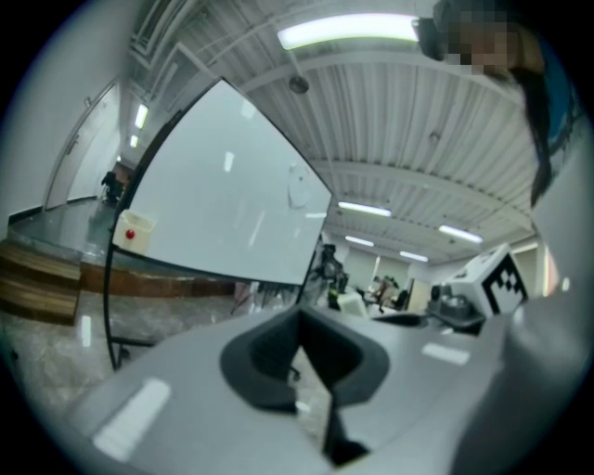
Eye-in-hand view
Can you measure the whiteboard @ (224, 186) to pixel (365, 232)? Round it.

18 ft

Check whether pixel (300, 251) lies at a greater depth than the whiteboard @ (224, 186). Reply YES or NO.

YES

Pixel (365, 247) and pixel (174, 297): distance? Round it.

18 ft

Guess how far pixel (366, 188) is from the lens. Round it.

11 ft

